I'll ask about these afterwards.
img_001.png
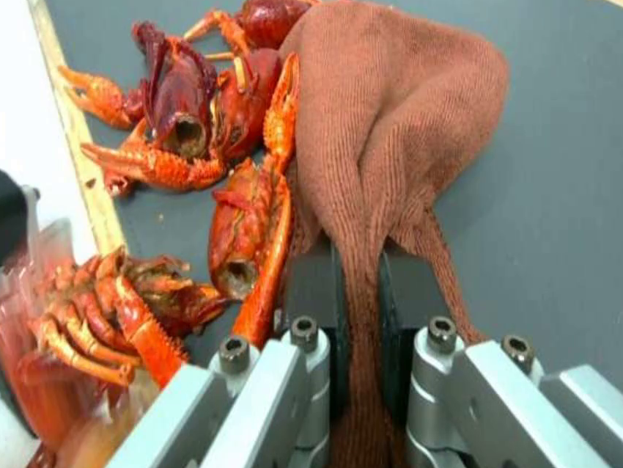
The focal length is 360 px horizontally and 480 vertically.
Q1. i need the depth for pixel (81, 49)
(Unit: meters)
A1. Approximately 0.248 metres.

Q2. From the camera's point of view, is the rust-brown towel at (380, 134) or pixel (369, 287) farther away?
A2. The rust-brown towel at (380, 134).

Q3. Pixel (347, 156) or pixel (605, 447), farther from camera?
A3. Pixel (347, 156).

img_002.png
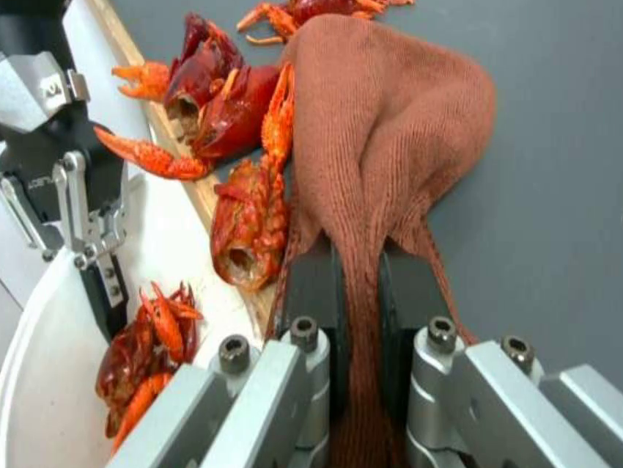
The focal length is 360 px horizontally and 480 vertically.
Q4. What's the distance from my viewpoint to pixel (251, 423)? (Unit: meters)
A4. Approximately 0.063 metres.

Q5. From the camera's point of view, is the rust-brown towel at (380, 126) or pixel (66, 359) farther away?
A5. Pixel (66, 359).

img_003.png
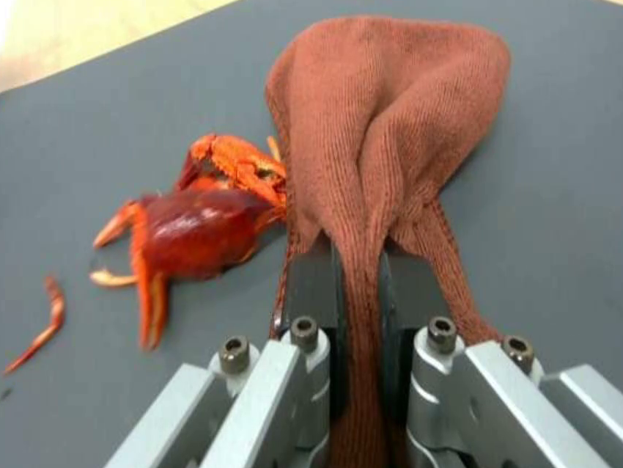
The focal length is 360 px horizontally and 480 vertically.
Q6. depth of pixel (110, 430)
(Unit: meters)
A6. Approximately 0.121 metres.

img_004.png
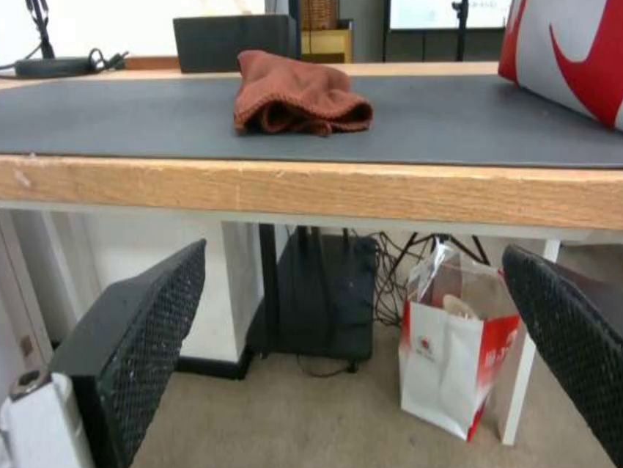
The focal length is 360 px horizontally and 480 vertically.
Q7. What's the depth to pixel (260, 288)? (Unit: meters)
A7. Approximately 1.275 metres.

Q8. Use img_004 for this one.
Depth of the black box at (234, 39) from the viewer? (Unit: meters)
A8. Approximately 0.709 metres.

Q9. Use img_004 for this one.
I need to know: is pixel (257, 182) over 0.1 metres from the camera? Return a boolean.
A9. True

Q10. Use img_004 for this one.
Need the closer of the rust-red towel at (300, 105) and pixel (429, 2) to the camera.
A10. The rust-red towel at (300, 105).

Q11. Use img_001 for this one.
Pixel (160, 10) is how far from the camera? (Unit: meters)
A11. Approximately 0.270 metres.

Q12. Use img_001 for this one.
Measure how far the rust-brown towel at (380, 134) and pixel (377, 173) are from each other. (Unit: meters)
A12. Approximately 0.013 metres.

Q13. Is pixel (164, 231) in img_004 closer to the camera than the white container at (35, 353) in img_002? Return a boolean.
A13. False

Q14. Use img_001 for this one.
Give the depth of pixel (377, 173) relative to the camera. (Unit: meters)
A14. Approximately 0.124 metres.

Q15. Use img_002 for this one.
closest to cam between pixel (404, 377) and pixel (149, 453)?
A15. Pixel (149, 453).

